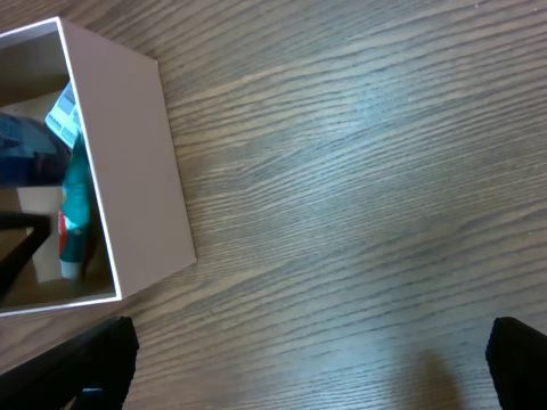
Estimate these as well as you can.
Which is farther away in this picture, point x=89, y=150 or point x=399, y=187? Tell me briefly.
point x=399, y=187
Which is farther away in this picture, point x=181, y=167 or point x=111, y=292? Tell me briefly.
point x=181, y=167
Give the depth of point x=334, y=116 relative to the camera. I need it in cm. Tell me briefly.
29.9 centimetres or so.
what depth is point x=498, y=83 at
I need it in cm. Tell me briefly.
Depth: 26.0 centimetres.
Point x=491, y=149 — depth? I need it in cm. Tell me briefly.
It's roughly 26.6 centimetres from the lens.
